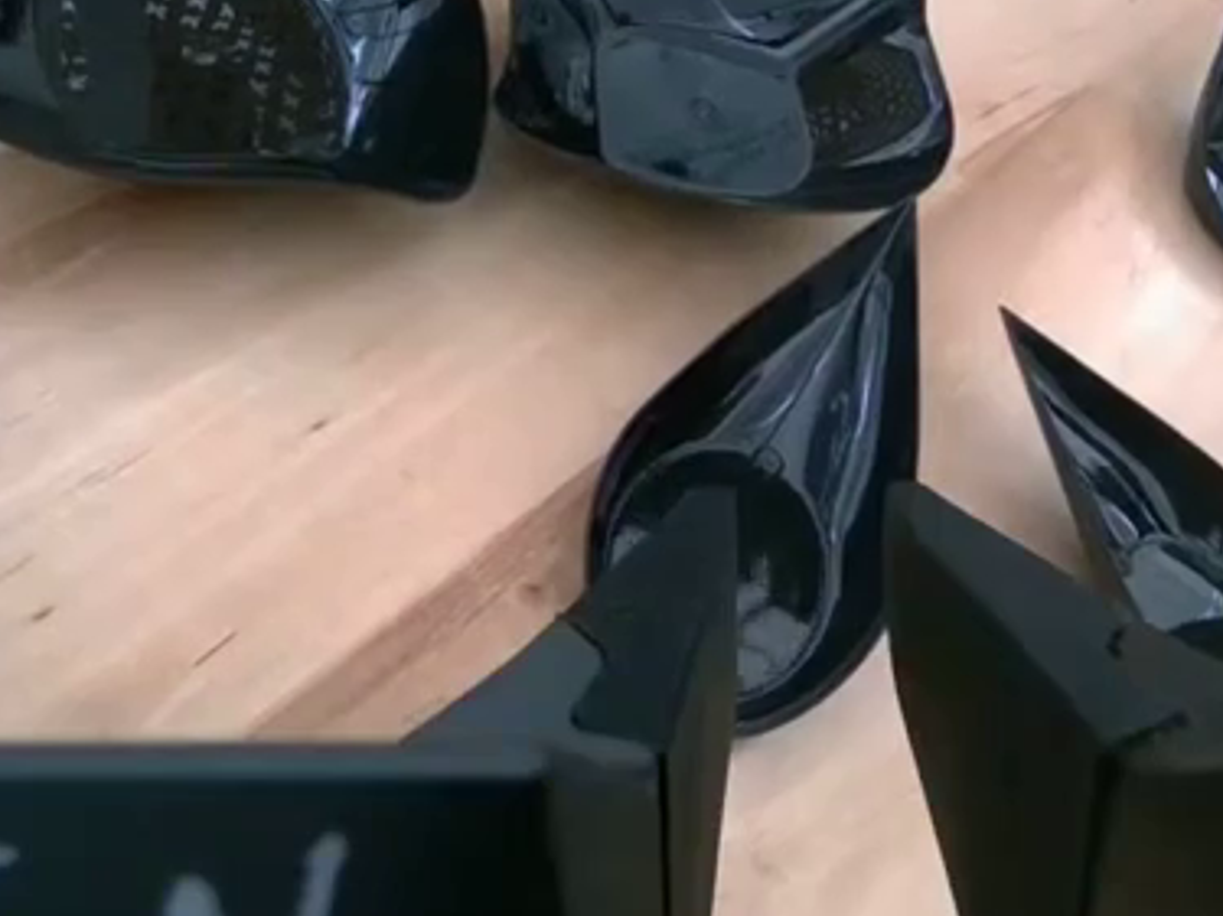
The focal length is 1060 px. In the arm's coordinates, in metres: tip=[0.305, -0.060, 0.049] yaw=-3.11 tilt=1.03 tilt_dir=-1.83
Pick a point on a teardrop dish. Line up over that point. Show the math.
Teardrop dish: at (771, 454)
Spot straight below the gripper: (618, 700)
Error right in the image ≈ 0.018 m
Error up in the image ≈ 0.037 m
Image right, in the arm's axes = (cos(yaw), sin(yaw)) = (cos(-3.11), sin(-3.11)) = (-1.000, -0.032)
Image up, in the arm's axes = (-sin(yaw), cos(yaw)) = (0.032, -1.000)
Move = error right · image right + error up · image up = 0.018 · (-1.000, -0.032) + 0.037 · (0.032, -1.000) = (-0.017, -0.038) m
Goal = tip + move = (0.305, -0.060) + (-0.017, -0.038) = (0.288, -0.098) m
Length of the move = √((-0.017)² + (-0.038)²) = 0.042 m
Lined up before the move (within 0.02 m)? 0.042 ≥ 0.02, so no
